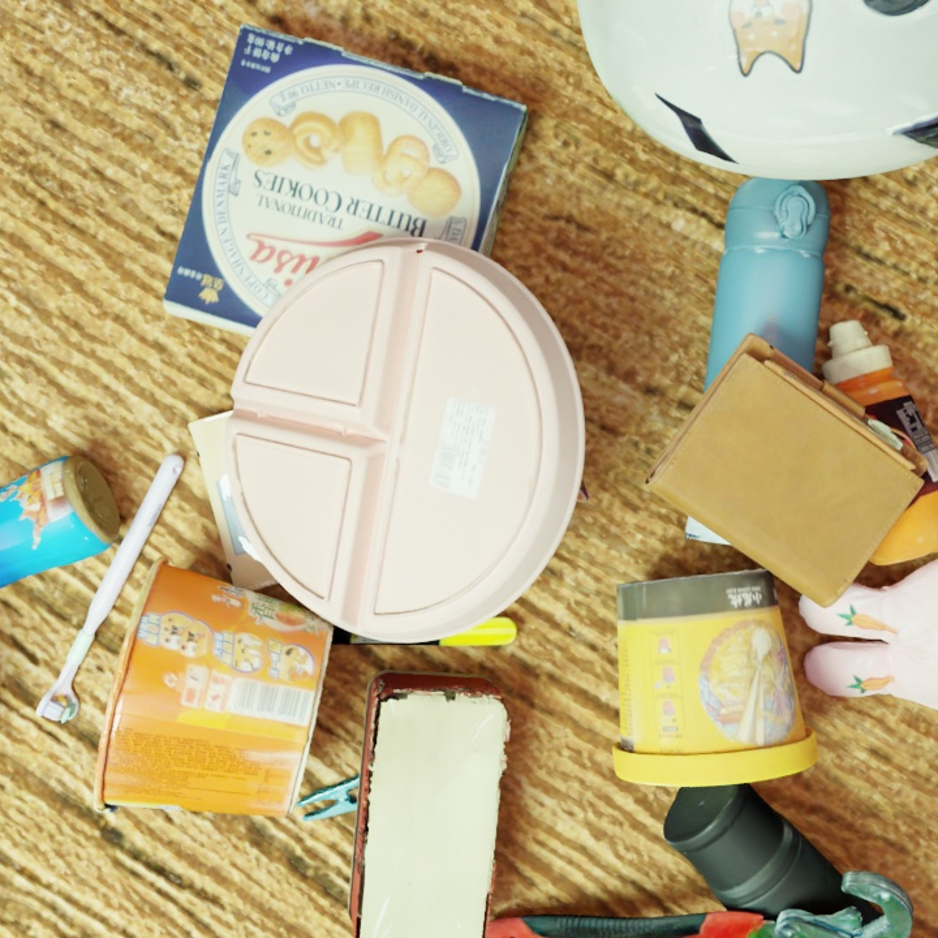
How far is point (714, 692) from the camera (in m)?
0.654
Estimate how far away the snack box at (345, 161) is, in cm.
73.7
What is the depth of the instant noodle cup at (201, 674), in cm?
71.0
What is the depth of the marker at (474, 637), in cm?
76.5
